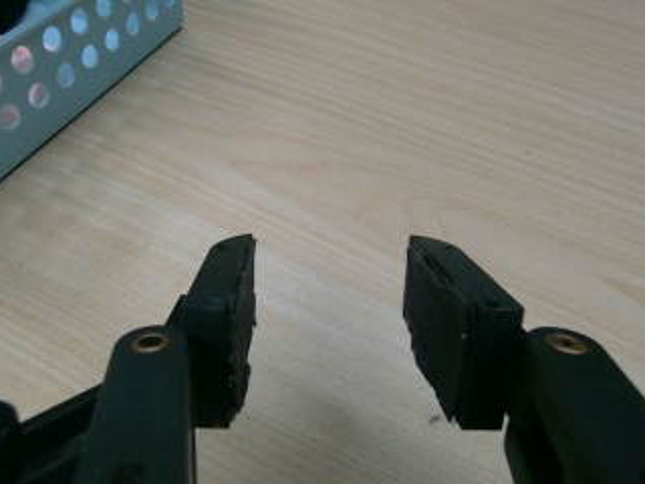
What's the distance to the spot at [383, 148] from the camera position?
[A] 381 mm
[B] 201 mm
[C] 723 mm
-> B
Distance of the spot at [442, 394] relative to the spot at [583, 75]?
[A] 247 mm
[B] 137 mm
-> A
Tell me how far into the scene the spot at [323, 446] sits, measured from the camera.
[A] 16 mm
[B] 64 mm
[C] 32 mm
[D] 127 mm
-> D
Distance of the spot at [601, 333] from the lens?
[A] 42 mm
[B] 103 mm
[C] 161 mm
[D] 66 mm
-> C
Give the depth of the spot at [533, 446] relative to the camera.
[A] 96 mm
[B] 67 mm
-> B
